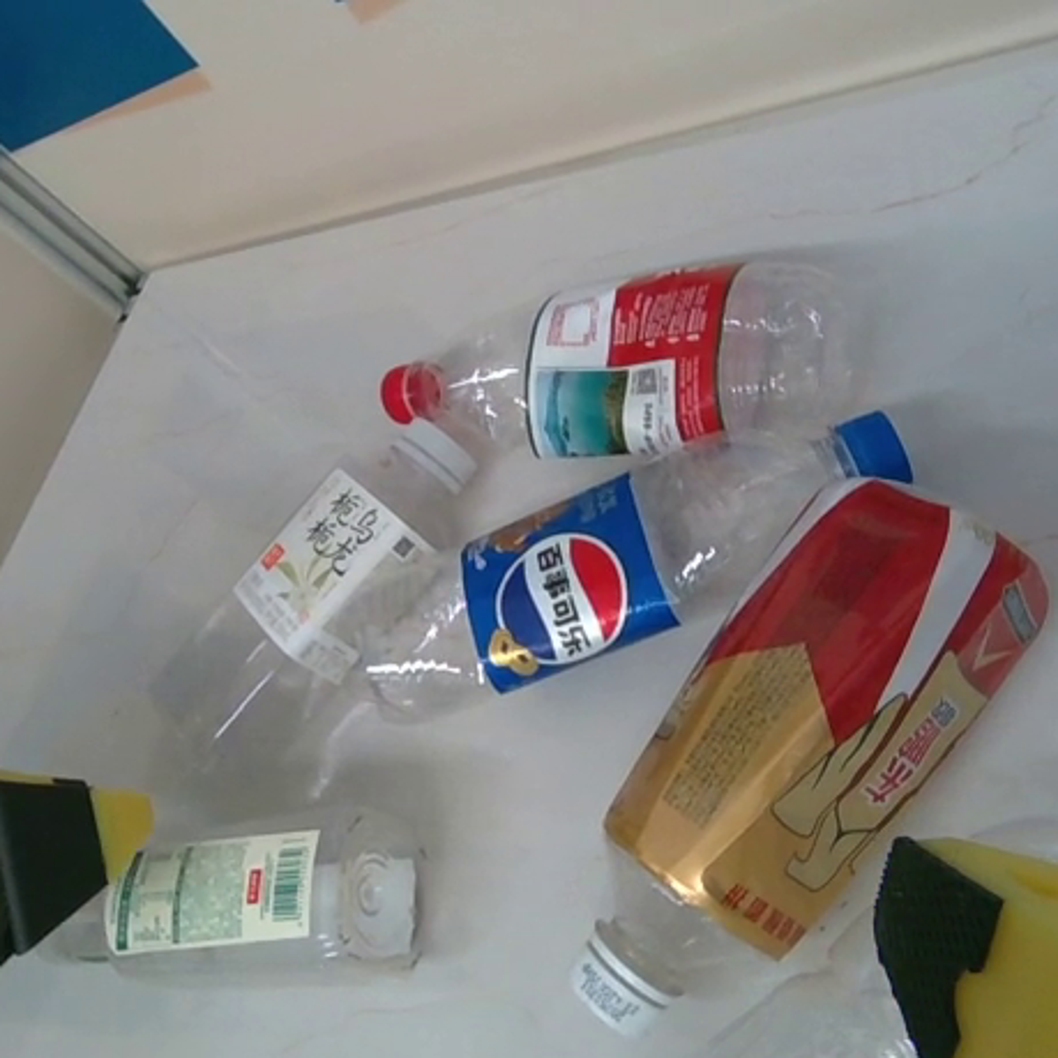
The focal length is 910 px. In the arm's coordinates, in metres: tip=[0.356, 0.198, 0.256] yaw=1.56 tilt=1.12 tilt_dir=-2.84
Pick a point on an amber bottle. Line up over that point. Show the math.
Amber bottle: pixel (824, 738)
Spot straight below the gripper: (872, 1041)
Gap right in the picture ≈ 0.015 m (as if seen from straight overhead; perspective puts the point's pixel left of the landing spot)
Gap up in the picture ≈ 0.070 m
Picture right, in the arm's axes = (cos(yaw), sin(yaw)) = (cos(1.56), sin(1.56)) = (0.011, 1.000)
Picture up, in the arm's axes = (-sin(yaw), cos(yaw)) = (-1.000, 0.011)
Move = gap right × picture right + gap up × picture up = 0.015 × (0.011, 1.000) + 0.070 × (-1.000, 0.011) = (-0.070, 0.016) m
Target = tip + move = (0.356, 0.198) + (-0.070, 0.016) = (0.286, 0.214) m
Distance to move = √((-0.070)² + 0.016²) = 0.072 m
Lined up before the move (within 0.02 m)? 0.072 ≥ 0.02, so no
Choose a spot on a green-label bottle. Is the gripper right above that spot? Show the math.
Green-label bottle: pixel (245, 888)
Spot straight below the gripper: (872, 1041)
Gap right in the picture ≈ -0.197 m
Gap up in the picture ≈ 0.053 m
Picture right, in the arm's axes = (cos(yaw), sin(yaw)) = (cos(1.56), sin(1.56)) = (0.011, 1.000)
Picture up, in the arm's axes = (-sin(yaw), cos(yaw)) = (-1.000, 0.011)
Move = gap right × picture right + gap up × picture up = -0.197 × (0.011, 1.000) + 0.053 × (-1.000, 0.011) = (-0.055, -0.196) m
Target = tip + move = (0.356, 0.198) + (-0.055, -0.196) = (0.301, 0.002) m
Distance to move = √((-0.055)² + (-0.196)²) = 0.204 m
Lined up (within 0.02 m)? 0.204 ≥ 0.02, so no
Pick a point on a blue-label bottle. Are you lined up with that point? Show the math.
Blue-label bottle: pixel (579, 588)
Spot straight below the gripper: (872, 1041)
Gap right in the picture ≈ -0.061 m
Gap up in the picture ≈ 0.150 m
Picture right, in the arm's axes = (cos(yaw), sin(yaw)) = (cos(1.56), sin(1.56)) = (0.011, 1.000)
Picture up, in the arm's axes = (-sin(yaw), cos(yaw)) = (-1.000, 0.011)
Move = gap right × picture right + gap up × picture up = -0.061 × (0.011, 1.000) + 0.150 × (-1.000, 0.011) = (-0.151, -0.059) m
Target = tip + move = (0.356, 0.198) + (-0.151, -0.059) = (0.205, 0.139) m
Distance to move = √((-0.151)² + (-0.059)²) = 0.162 m
Lined up (within 0.02 m)? 0.162 ≥ 0.02, so no
